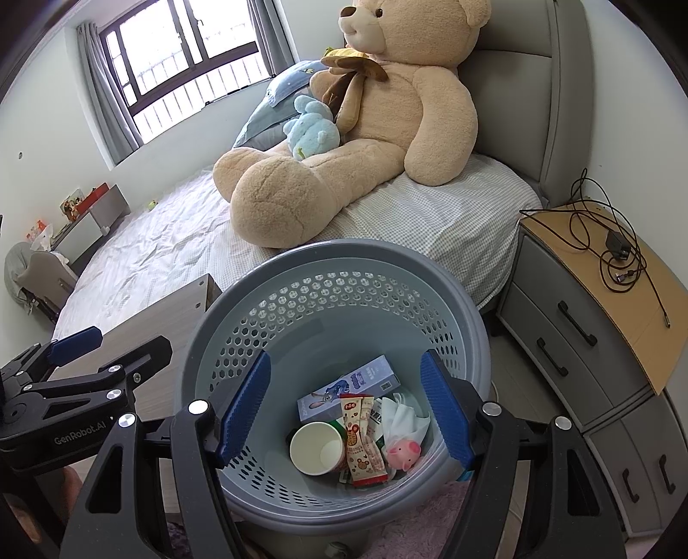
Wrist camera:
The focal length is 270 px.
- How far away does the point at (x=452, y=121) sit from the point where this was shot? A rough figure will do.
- About 0.48 m
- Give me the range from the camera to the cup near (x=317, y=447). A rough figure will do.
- About 0.29 m
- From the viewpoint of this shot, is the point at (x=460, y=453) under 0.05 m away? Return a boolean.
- False
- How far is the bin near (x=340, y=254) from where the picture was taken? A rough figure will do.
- About 0.28 m
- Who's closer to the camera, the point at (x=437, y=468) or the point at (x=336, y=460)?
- The point at (x=437, y=468)
